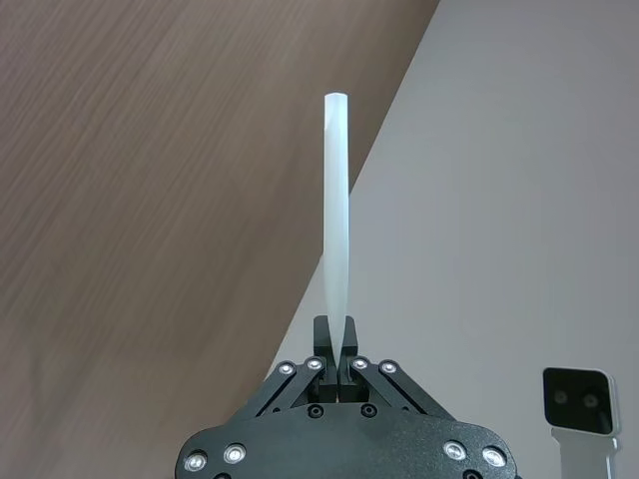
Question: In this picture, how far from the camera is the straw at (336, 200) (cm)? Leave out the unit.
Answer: 17.5

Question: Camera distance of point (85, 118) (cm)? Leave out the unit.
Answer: 27.6

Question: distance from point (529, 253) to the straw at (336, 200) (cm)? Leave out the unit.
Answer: 53.8

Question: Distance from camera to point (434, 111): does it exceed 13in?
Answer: yep

